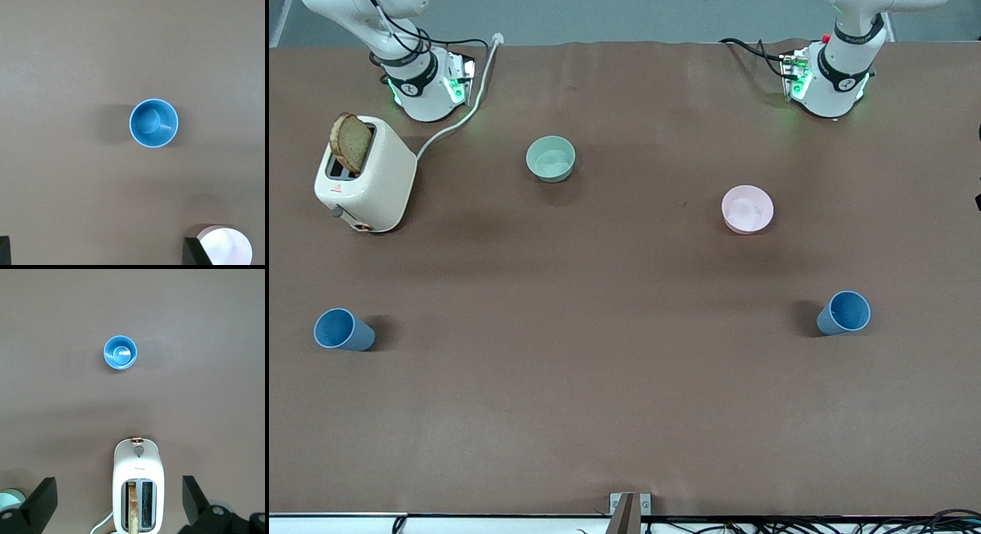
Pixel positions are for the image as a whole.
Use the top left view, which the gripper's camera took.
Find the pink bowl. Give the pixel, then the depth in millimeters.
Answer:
(226, 251), 634 millimeters

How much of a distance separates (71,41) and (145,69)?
155mm

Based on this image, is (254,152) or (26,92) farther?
(254,152)

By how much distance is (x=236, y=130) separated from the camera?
2.036 feet

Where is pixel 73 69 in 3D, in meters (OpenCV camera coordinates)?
(-0.119, -0.125, 0.585)

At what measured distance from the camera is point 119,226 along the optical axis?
2.028 ft

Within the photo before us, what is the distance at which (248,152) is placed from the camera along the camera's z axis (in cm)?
62.6

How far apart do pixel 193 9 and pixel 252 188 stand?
1.278 ft

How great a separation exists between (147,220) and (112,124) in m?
0.219

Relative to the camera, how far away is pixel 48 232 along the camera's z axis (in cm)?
60.7

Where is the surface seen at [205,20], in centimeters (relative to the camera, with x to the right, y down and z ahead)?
(14.5, -22.2, 59.9)

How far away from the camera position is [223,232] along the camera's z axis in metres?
0.620

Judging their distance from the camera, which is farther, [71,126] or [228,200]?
[228,200]

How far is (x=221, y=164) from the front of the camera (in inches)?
24.56

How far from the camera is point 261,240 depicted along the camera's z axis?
2.116ft

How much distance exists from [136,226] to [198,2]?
475 millimetres

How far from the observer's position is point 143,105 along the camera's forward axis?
1.838 feet

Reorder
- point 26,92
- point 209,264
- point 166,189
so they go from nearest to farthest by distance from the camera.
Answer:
1. point 209,264
2. point 26,92
3. point 166,189
